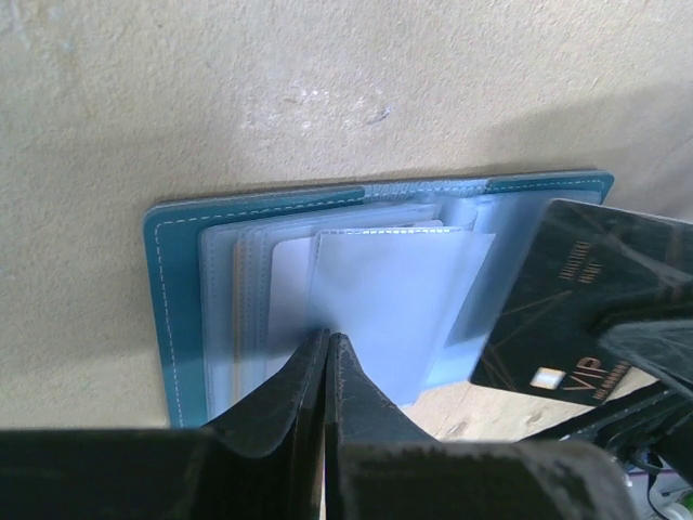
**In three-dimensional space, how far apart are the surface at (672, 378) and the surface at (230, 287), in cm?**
approx. 14.6 cm

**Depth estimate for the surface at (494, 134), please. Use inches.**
approx. 5.6 in

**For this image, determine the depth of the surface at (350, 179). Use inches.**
approx. 5.1 in

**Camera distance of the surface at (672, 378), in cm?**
approx. 15.1 cm

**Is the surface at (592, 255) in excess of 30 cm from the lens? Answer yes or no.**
no

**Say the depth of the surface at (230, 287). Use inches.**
approx. 5.1 in

